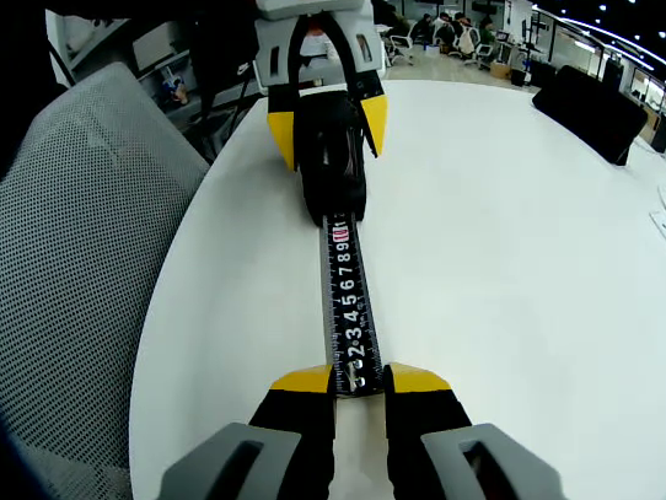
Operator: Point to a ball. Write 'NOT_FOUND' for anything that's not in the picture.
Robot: NOT_FOUND
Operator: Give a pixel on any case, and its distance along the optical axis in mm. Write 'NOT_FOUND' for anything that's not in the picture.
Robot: [328, 157], 161mm
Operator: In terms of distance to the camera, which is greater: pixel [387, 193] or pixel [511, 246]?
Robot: pixel [387, 193]
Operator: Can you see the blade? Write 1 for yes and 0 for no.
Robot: 1
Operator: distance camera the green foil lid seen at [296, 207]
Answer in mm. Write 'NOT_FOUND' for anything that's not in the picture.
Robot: NOT_FOUND
